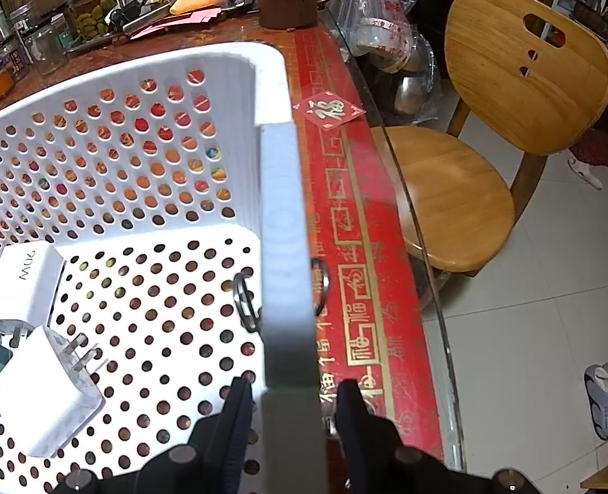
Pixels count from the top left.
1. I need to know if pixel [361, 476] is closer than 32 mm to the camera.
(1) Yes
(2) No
(2) No
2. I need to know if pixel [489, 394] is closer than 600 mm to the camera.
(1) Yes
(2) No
(2) No
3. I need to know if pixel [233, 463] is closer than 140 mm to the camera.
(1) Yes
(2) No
(1) Yes
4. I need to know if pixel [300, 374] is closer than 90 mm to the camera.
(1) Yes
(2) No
(1) Yes
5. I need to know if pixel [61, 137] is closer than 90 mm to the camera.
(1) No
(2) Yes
(1) No
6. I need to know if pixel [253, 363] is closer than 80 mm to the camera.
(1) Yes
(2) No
(2) No
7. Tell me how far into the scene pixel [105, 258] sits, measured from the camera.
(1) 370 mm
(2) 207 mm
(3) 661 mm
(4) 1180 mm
(2) 207 mm
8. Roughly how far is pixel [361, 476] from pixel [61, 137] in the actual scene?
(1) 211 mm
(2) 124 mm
(1) 211 mm
